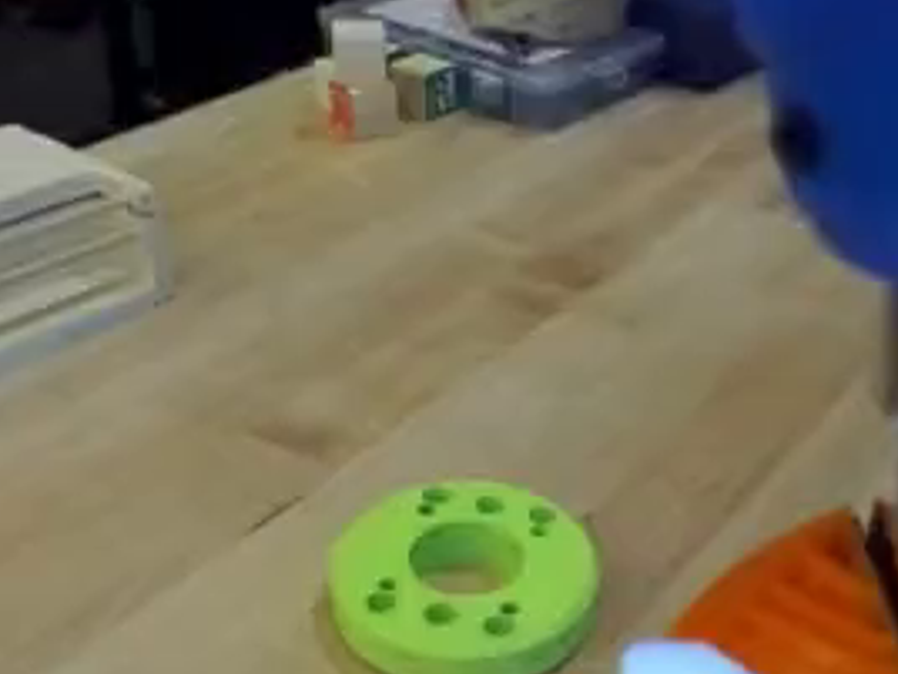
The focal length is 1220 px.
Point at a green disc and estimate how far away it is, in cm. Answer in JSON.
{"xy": [460, 561], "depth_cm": 41.9}
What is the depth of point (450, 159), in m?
0.70
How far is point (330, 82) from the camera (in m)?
0.72
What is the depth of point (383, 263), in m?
0.60
